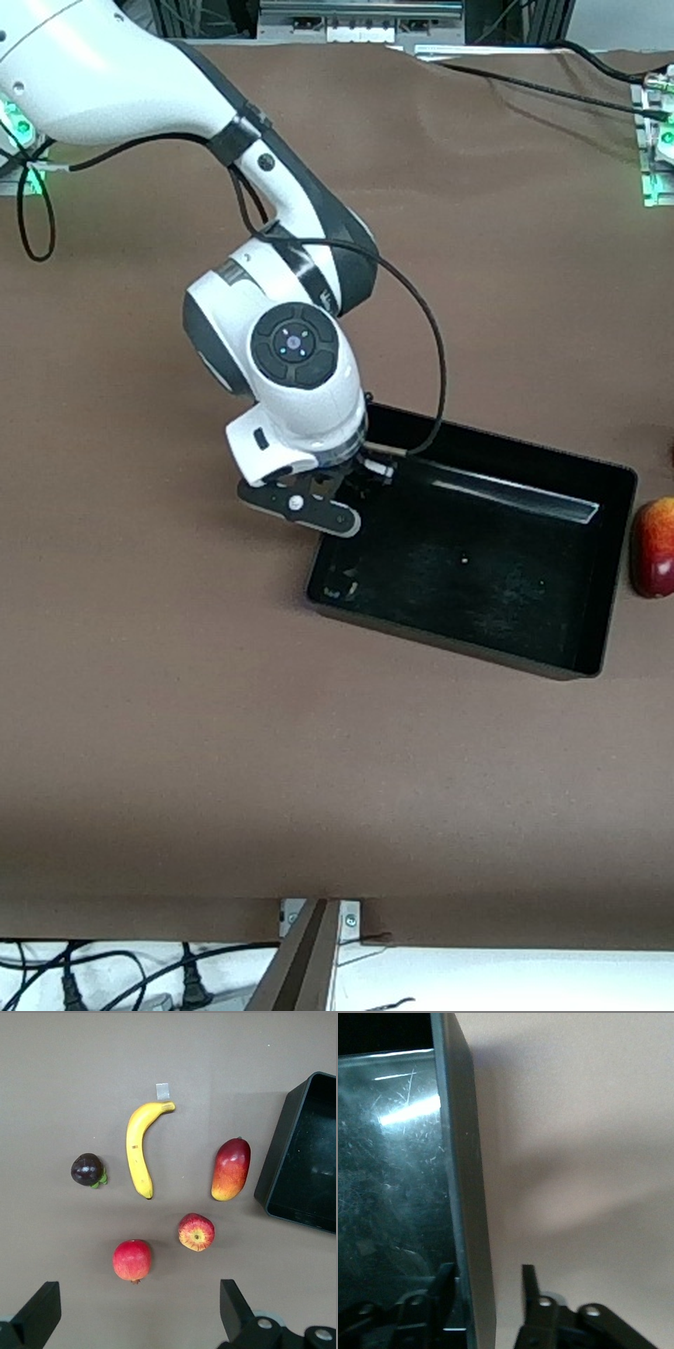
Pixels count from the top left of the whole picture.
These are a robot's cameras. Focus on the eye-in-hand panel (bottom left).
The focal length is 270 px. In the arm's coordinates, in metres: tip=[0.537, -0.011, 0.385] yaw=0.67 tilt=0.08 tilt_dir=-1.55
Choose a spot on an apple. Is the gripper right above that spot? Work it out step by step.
Apple: pixel (197, 1232)
Going straight down, the gripper lands at: (163, 1184)
Error right in the picture ~ 0.062 m
Error up in the picture ~ -0.080 m
Picture right, in the arm's axes = (cos(yaw), sin(yaw)) = (cos(0.67), sin(0.67)) = (0.784, 0.621)
Picture up, in the arm's axes = (-sin(yaw), cos(yaw)) = (-0.621, 0.784)
Move = error right * picture right + error up * picture up = 0.062 * (0.784, 0.621) + (-0.080) * (-0.621, 0.784) = (0.098, -0.024) m
Goal = tip + move = (0.537, -0.011) + (0.098, -0.024) = (0.635, -0.035) m
Length of the move = sqrt(0.098**2 + (-0.024)**2) = 0.101 m
Lined up (within 0.02 m)? 0.101 >= 0.02, so no
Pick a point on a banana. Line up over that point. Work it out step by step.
Banana: pixel (138, 1149)
Going straight down, the gripper lands at: (163, 1184)
Error right in the picture ~ -0.044 m
Error up in the picture ~ 0.073 m
Picture right, in the arm's axes = (cos(yaw), sin(yaw)) = (cos(0.67), sin(0.67)) = (0.784, 0.621)
Picture up, in the arm's axes = (-sin(yaw), cos(yaw)) = (-0.621, 0.784)
Move = error right * picture right + error up * picture up = -0.044 * (0.784, 0.621) + 0.073 * (-0.621, 0.784) = (-0.080, 0.030) m
Goal = tip + move = (0.537, -0.011) + (-0.080, 0.030) = (0.457, 0.019) m
Length of the move = sqrt((-0.080)**2 + 0.030**2) = 0.085 m
Lined up before the move (within 0.02 m)? 0.085 >= 0.02, so no
